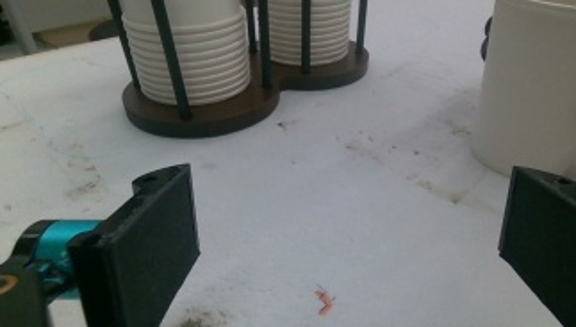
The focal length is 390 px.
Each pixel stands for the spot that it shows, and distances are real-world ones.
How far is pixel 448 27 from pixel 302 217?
1.191 feet

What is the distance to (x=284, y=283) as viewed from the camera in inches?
6.04

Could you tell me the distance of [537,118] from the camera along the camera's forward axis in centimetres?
18.6

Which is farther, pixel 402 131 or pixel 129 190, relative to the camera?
pixel 402 131

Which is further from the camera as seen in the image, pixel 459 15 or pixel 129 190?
pixel 459 15

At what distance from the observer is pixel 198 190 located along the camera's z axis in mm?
204

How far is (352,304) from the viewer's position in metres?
0.144

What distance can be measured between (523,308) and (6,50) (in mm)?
2323

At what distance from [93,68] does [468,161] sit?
1.010ft

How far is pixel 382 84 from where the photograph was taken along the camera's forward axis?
12.23 inches

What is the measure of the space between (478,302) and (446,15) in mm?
439

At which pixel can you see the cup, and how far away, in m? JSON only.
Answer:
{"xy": [569, 75], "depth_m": 0.168}

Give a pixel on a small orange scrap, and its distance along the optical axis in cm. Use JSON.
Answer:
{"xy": [325, 301], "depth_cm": 14.6}

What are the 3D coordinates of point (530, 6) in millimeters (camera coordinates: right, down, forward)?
(106, -69, 165)

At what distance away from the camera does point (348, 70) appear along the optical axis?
307 mm

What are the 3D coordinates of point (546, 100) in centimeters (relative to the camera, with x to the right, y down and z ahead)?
(12.4, -3.0, 17.9)

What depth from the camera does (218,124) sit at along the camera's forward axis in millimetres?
244

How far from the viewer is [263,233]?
17.7cm

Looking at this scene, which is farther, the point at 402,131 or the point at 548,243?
the point at 402,131
